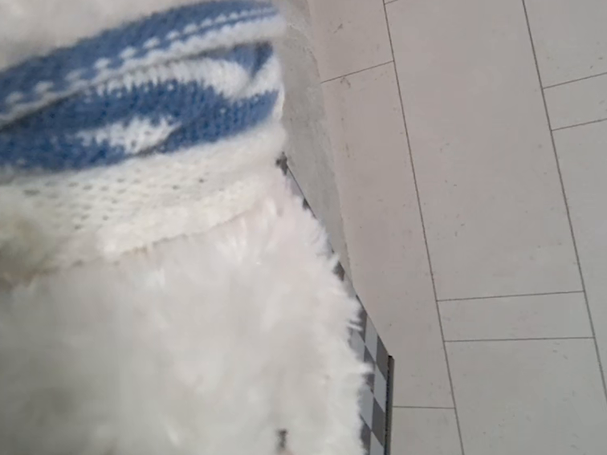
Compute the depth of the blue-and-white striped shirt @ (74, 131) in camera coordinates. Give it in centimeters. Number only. 7.3
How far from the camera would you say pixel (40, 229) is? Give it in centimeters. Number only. 7.3
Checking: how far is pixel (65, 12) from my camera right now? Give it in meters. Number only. 0.076
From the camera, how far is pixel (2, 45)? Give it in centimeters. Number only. 7.2
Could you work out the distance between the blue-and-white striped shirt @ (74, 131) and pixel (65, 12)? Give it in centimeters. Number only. 1.9
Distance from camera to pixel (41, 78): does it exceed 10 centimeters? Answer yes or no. No.
